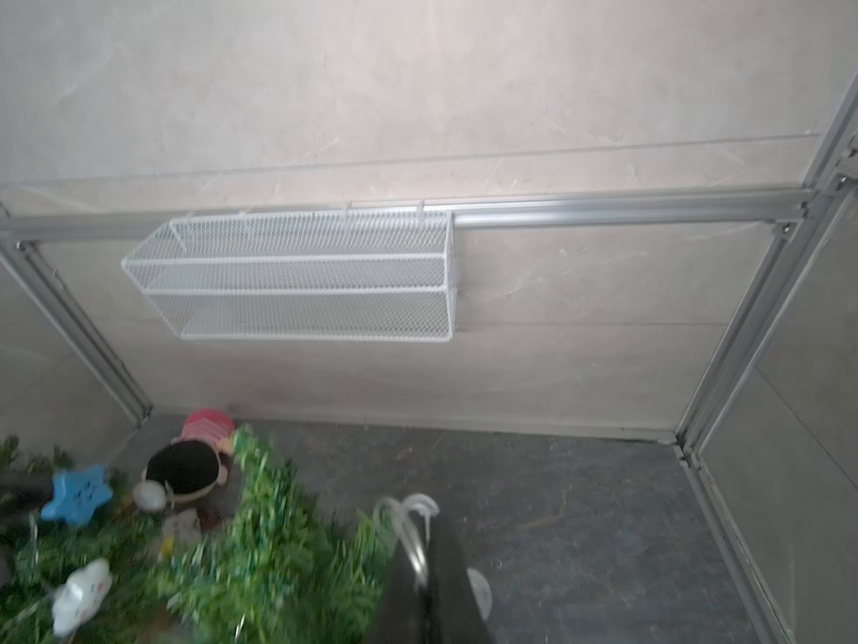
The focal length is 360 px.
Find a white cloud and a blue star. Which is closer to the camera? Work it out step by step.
White cloud: pixel (79, 597), depth: about 34.0 cm
Blue star: pixel (76, 493), depth: about 37.9 cm
Depths: 34.0 < 37.9
Closer: white cloud
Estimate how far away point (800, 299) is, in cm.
46.6
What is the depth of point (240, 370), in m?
0.734
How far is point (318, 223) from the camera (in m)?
0.509
